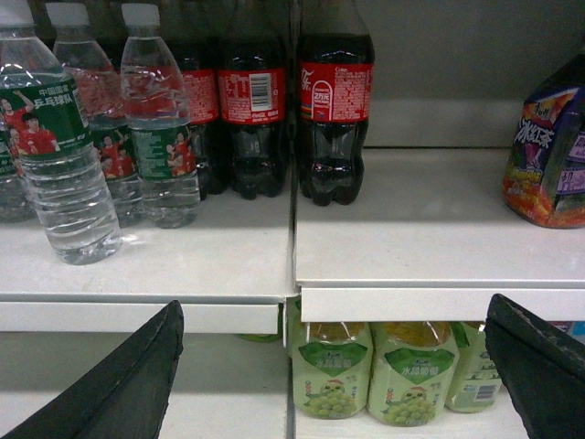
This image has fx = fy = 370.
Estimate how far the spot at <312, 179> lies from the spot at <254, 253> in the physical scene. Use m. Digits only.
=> 0.12
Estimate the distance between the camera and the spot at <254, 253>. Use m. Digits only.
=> 0.38
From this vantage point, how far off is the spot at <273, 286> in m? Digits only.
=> 0.34
